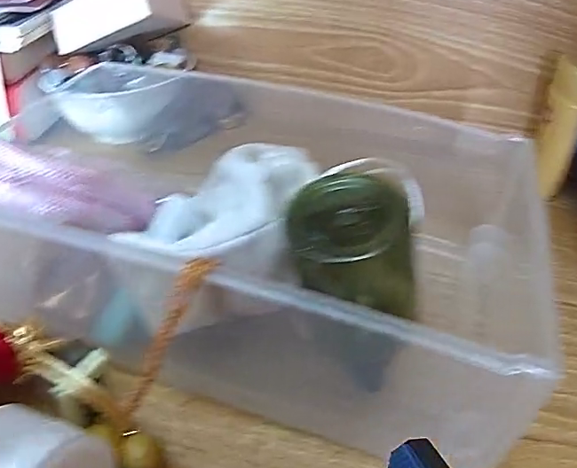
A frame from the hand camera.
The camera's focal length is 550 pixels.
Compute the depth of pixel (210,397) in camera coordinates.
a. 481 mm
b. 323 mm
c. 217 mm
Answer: c. 217 mm
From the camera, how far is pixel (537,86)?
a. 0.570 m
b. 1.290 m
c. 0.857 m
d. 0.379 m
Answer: d. 0.379 m
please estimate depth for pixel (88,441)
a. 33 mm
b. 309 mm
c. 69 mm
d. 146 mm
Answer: d. 146 mm
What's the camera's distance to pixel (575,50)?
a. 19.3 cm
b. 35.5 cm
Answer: b. 35.5 cm
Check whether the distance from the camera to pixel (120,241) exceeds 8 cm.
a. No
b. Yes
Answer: b. Yes
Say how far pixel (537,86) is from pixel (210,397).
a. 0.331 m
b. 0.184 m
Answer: a. 0.331 m
